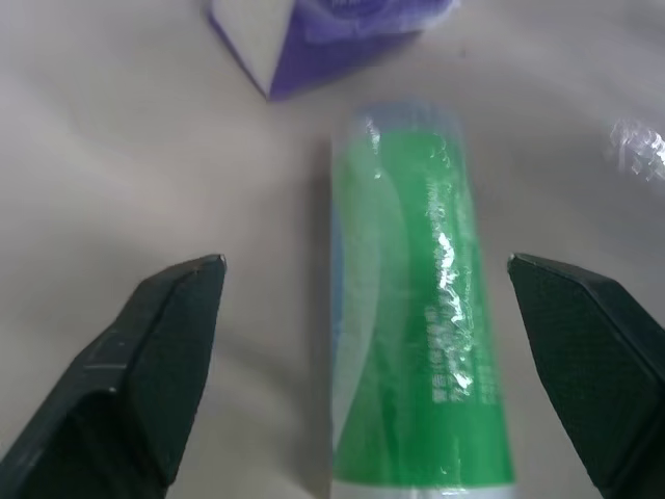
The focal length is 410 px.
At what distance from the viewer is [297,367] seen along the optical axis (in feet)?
0.455

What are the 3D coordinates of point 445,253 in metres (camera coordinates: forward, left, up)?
(0.123, -0.034, -0.001)

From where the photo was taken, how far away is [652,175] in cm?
22.6

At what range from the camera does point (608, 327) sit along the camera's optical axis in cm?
6.6

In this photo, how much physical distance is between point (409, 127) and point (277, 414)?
4.14 inches

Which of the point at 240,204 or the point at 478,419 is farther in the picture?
the point at 240,204

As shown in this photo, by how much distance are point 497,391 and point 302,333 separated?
0.065 metres

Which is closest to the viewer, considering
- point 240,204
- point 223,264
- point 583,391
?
point 583,391

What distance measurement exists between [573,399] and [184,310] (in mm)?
73

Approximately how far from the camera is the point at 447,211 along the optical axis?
129 mm

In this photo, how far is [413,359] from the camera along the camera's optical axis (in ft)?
0.361

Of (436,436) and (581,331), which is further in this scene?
(436,436)

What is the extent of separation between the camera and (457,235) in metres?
0.127

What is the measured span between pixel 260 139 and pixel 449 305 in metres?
0.108

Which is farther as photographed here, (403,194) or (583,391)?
(403,194)

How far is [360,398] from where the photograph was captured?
0.112 meters

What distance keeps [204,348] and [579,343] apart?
0.233 ft

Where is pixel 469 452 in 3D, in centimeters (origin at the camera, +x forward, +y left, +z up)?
(10.3, -3.5, -5.1)

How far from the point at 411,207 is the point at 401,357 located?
0.150 feet

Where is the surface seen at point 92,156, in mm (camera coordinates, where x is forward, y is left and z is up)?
(156, 92, 36)

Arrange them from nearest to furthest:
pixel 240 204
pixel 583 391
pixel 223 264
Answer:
pixel 583 391 < pixel 223 264 < pixel 240 204

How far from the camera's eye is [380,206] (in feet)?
0.427

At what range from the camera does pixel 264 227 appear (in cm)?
15.9
